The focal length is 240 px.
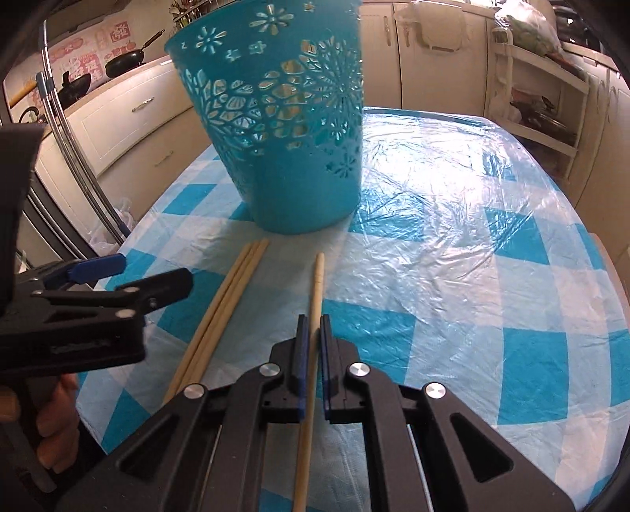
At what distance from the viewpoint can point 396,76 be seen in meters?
0.730

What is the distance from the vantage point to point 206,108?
10.6cm

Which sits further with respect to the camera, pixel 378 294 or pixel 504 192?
pixel 504 192

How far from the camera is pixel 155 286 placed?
0.102 meters

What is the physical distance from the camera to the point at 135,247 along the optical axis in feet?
0.698

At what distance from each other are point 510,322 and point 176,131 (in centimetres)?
146.1

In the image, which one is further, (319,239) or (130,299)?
(319,239)

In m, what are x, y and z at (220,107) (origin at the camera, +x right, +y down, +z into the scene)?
(-0.050, -0.082, 0.101)

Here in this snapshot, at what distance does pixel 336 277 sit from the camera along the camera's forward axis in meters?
0.151

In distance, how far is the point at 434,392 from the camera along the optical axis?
2.46 inches

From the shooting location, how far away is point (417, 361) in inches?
4.23

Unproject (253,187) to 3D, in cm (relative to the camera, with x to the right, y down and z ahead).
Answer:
(-4.0, -5.0, 15.1)

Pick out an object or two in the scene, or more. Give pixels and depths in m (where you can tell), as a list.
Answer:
- single chopstick (316, 292): 0.143 m
- teal cut-out utensil holder (283, 126): 0.111 m
- white shelf rack (539, 99)

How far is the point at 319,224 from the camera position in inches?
6.90

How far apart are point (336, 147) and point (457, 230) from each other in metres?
0.107

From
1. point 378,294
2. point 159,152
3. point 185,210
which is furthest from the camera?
point 159,152

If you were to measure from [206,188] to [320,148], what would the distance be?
0.183m

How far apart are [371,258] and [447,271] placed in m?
0.051
